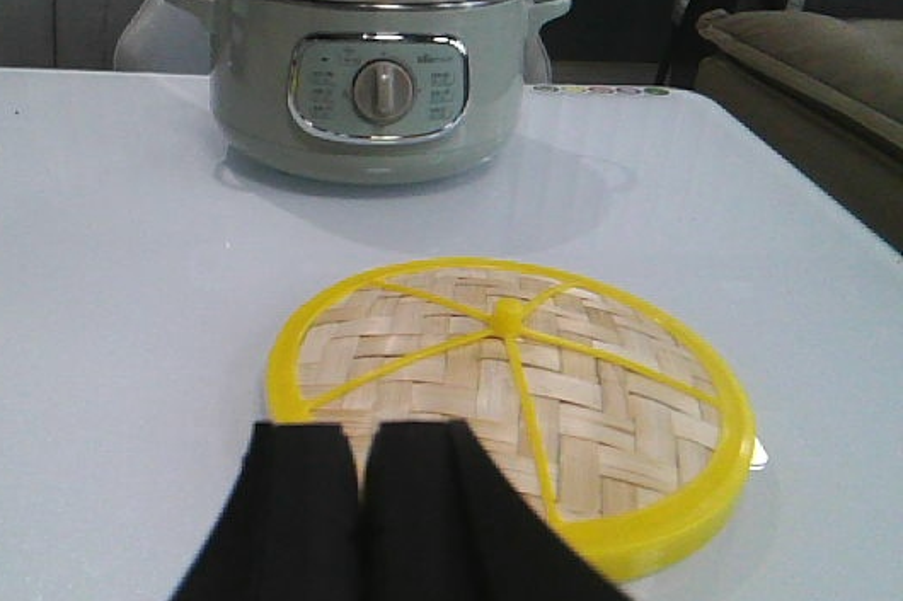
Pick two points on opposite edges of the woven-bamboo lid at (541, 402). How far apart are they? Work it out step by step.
Actual span ~ 21.3 cm
Edge pixels: (307, 305), (741, 485)
Apparent span = sqrt((741 - 307)**2 + (485 - 305)**2) = 470 px
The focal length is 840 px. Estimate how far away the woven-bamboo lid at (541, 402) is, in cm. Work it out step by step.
Distance = focal length * actual span / apparent span = 840 * 21.3 / 470 = 38.1 cm
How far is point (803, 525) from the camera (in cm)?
34.2
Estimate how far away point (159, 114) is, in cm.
74.9
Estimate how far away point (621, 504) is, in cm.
31.6
